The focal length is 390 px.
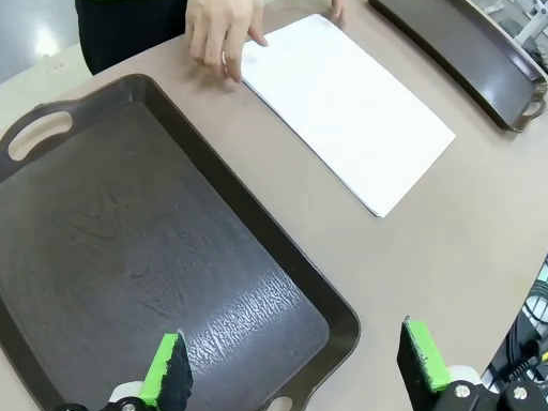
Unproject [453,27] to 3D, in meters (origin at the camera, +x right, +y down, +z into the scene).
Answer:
(0.372, -0.372, 0.687)

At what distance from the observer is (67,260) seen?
33.7cm

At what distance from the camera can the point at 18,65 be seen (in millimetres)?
1400

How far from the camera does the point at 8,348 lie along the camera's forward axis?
272mm

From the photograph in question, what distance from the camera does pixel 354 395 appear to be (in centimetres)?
35.5

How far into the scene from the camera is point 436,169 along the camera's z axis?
0.506 metres

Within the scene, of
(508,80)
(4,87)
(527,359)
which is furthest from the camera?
(4,87)

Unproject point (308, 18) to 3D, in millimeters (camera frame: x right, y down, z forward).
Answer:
(56, -301, 574)

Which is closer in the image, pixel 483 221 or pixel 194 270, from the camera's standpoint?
pixel 194 270

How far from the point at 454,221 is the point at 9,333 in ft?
1.744

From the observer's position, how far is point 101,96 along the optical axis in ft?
1.314

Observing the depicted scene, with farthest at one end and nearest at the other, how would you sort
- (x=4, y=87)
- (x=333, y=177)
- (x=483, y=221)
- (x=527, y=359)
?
(x=4, y=87)
(x=527, y=359)
(x=483, y=221)
(x=333, y=177)

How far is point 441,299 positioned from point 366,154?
203mm

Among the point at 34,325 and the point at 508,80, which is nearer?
the point at 34,325

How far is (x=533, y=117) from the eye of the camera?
59.0 centimetres

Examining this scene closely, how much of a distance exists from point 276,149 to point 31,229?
288 millimetres

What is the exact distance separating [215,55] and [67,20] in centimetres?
163.7

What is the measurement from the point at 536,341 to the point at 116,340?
66.9cm

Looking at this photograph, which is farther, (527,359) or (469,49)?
(469,49)

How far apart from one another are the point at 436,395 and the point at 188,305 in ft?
0.938

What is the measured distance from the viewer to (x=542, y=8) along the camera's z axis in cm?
144.5

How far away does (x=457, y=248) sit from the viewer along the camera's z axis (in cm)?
46.1

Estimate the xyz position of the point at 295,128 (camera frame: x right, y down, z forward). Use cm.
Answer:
(2.7, -9.5, 47.2)
